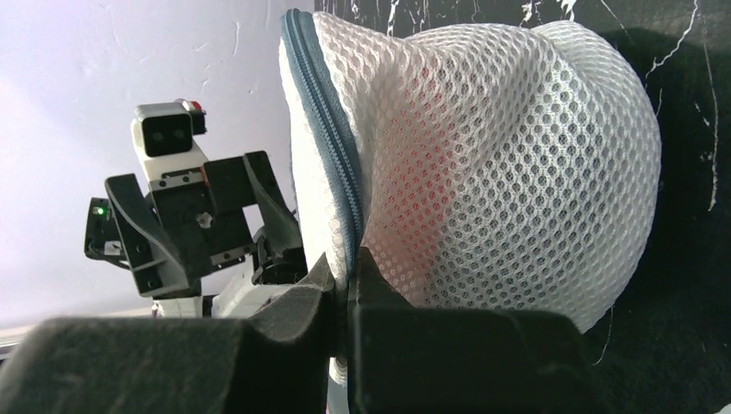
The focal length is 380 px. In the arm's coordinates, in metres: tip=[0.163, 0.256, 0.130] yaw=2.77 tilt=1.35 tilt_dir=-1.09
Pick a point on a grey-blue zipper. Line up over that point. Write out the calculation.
Grey-blue zipper: pixel (310, 72)
Where the gripper would land: (571, 233)
Error right in the picture ≈ 0.037 m, ignoring height (the point only appears left of the landing spot because of the viewpoint)
Error up in the picture ≈ 0.062 m
Picture right, in the arm's axes = (cos(yaw), sin(yaw)) = (cos(2.77), sin(2.77)) = (-0.932, 0.363)
Picture up, in the arm's axes = (-sin(yaw), cos(yaw)) = (-0.363, -0.932)
Move = error right × picture right + error up × picture up = 0.037 × (-0.932, 0.363) + 0.062 × (-0.363, -0.932) = (-0.057, -0.044) m
Goal = tip + move = (0.163, 0.256) + (-0.057, -0.044) = (0.106, 0.212) m
Length of the move = √((-0.057)² + (-0.044)²) = 0.072 m
Lined up before moving (within 0.02 m)? 0.072 ≥ 0.02, so no
